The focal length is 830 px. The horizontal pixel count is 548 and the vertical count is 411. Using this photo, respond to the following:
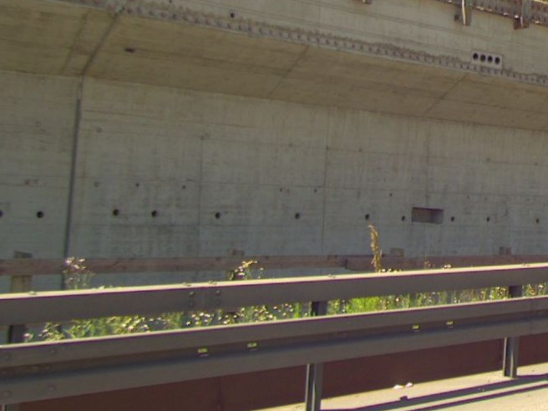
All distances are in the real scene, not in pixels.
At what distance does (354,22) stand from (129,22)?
8.71 ft

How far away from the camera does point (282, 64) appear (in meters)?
10.1

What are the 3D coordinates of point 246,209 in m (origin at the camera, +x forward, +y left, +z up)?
(10.69, 0.31, -0.05)

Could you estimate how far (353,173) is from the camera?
11.4m

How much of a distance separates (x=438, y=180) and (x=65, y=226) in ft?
17.3

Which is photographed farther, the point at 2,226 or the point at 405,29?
the point at 405,29

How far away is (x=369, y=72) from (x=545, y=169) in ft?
14.1

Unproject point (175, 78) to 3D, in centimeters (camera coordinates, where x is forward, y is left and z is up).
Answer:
(1003, 108, 141)

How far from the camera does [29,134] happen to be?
373 inches

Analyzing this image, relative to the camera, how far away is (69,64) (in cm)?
942

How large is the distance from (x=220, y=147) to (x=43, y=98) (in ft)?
6.76

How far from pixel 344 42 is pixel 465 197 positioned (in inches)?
143

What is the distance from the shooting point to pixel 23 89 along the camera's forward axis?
30.8ft

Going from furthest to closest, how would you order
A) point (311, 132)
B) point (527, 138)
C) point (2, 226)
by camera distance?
point (527, 138) > point (311, 132) > point (2, 226)

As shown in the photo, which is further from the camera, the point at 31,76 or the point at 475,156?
the point at 475,156

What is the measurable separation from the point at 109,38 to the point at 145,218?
2.05 metres

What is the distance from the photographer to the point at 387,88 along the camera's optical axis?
36.3 feet

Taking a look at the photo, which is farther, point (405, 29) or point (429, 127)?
point (429, 127)

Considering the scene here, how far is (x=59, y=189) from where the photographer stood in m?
9.64

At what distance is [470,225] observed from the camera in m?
12.4

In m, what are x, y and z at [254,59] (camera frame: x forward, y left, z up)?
(9.90, 0.20, 1.63)

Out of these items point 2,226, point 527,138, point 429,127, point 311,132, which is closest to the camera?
point 2,226

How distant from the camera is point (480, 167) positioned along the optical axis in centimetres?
1250
